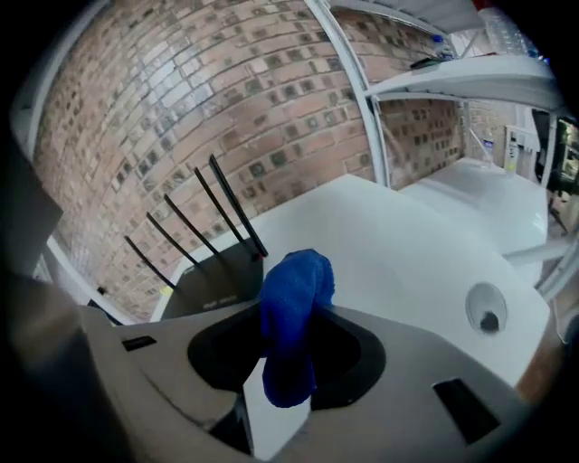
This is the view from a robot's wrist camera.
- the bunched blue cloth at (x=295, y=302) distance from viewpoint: 3.3 in
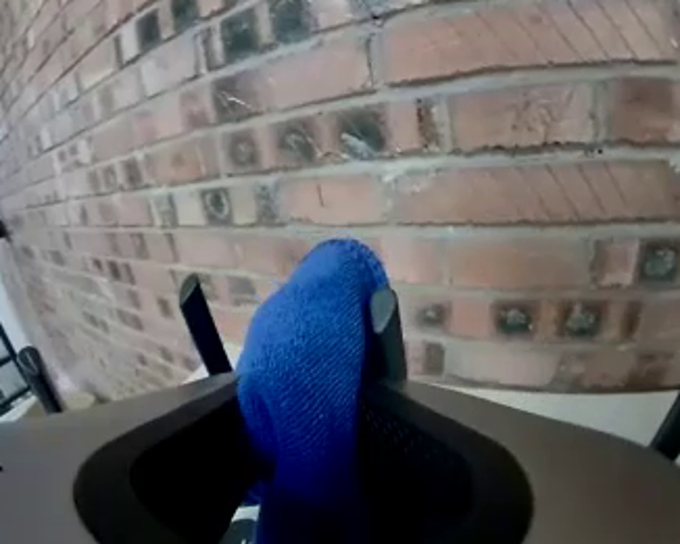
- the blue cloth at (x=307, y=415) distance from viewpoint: 3.5 in
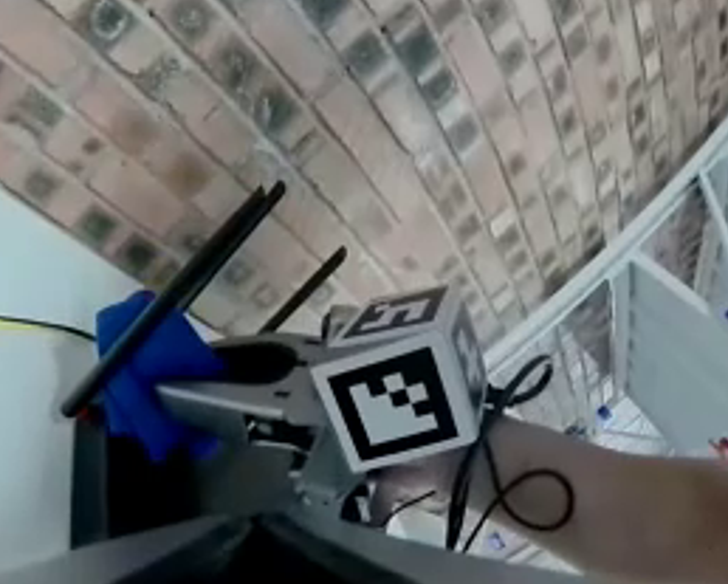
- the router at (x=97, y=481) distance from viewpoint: 8.2 in
